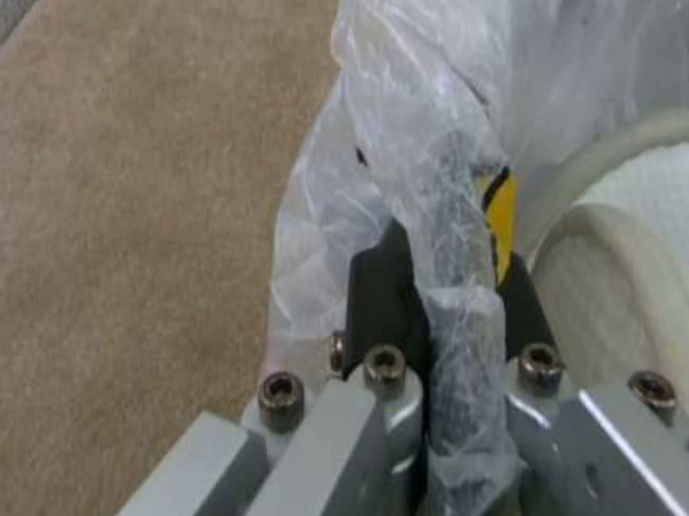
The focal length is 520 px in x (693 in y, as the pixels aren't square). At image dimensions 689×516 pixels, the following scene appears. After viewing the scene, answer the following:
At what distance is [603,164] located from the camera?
0.149m

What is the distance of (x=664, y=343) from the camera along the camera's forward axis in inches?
4.93

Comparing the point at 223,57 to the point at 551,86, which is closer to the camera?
the point at 551,86

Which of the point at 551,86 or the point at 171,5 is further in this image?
the point at 171,5

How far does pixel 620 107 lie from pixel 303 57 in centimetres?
43.7

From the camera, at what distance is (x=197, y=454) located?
3.09 inches

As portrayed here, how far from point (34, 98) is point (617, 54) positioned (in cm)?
51.6

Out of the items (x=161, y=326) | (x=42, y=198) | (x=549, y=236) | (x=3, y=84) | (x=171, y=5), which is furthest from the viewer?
(x=171, y=5)

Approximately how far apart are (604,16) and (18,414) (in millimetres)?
385

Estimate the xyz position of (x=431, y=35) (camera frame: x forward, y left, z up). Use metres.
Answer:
(0.102, -0.018, 0.033)

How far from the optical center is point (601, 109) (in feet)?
0.470

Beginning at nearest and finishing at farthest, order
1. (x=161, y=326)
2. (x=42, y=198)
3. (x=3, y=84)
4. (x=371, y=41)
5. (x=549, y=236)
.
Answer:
(x=371, y=41), (x=549, y=236), (x=161, y=326), (x=42, y=198), (x=3, y=84)

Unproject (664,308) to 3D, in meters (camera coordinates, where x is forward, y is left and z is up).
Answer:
(0.128, -0.083, -0.010)

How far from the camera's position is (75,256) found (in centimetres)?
41.7

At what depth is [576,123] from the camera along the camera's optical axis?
14.3 cm

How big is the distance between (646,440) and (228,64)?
1.701ft

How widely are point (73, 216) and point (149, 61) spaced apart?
15.6 cm

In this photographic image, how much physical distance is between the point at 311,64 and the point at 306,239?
0.423 m

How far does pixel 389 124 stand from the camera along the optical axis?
0.104 meters

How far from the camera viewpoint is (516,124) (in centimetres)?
13.0

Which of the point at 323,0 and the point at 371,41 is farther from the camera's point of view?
the point at 323,0

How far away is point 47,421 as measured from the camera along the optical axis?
356mm

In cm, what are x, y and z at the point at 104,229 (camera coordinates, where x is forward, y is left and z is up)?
(43.1, 19.3, 1.7)
